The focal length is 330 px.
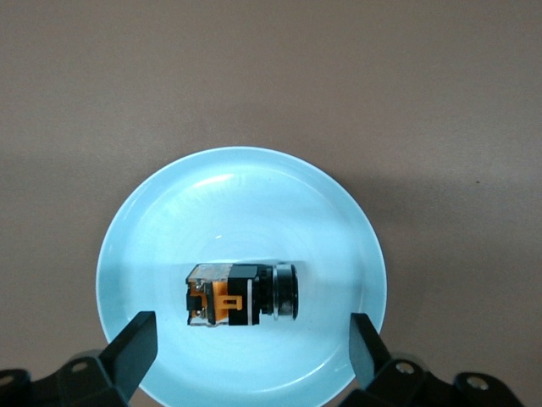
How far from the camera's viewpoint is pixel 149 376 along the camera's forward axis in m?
0.221

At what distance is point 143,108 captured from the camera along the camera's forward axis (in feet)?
0.711

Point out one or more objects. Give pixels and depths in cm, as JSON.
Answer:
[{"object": "switch", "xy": [240, 296], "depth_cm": 19.3}, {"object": "plate", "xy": [254, 196], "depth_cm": 21.7}]

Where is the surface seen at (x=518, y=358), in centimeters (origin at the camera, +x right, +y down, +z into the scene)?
(17.5, 10.8, 23.3)

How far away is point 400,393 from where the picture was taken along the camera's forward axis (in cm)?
9.2

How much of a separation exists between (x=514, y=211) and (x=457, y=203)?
0.131 feet

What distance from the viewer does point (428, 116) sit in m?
0.217

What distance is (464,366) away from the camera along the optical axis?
23.4 cm

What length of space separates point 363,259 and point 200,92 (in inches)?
6.01

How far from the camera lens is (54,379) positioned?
0.103 metres

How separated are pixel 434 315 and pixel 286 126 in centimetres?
16.7

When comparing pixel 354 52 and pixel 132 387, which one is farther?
pixel 354 52

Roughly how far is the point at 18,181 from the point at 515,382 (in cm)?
37.7

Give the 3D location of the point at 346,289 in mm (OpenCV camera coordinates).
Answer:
(49, 56, 222)

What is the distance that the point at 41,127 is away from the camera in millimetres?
218

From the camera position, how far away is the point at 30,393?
98mm
